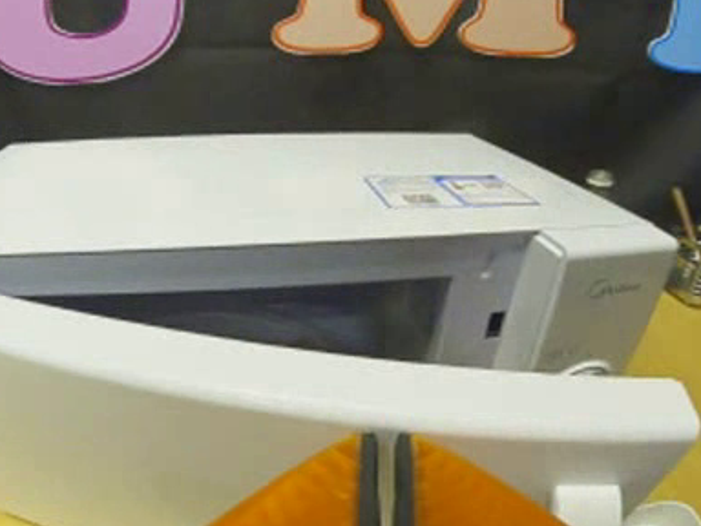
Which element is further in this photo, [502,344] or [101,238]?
[502,344]

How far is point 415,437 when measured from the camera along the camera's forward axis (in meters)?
0.140

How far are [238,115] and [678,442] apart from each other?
602 millimetres

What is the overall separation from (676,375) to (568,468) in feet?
1.432

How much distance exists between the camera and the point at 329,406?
0.144m

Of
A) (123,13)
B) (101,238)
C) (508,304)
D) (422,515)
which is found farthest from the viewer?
(123,13)

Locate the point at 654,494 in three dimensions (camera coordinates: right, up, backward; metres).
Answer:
(0.223, -0.201, -0.363)

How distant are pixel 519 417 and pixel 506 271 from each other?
0.145 m

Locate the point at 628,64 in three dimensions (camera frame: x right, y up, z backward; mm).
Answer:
(349, 281, -634)

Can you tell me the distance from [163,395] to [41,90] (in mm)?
624

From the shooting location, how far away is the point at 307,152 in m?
0.358

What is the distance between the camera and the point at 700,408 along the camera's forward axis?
0.445 metres

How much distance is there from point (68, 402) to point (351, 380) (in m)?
0.089

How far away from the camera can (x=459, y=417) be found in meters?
0.141

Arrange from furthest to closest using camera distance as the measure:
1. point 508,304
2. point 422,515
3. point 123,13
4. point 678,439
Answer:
1. point 123,13
2. point 508,304
3. point 678,439
4. point 422,515

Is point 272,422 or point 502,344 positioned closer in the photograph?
point 272,422

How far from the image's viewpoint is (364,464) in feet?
0.412

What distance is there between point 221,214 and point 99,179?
90mm

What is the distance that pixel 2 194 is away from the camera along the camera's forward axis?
0.873 ft

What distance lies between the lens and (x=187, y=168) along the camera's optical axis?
31.6 cm

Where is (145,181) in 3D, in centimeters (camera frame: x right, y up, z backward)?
(-11.0, 4.8, -29.5)

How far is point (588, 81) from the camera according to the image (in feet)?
2.124

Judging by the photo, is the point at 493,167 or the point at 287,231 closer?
the point at 287,231
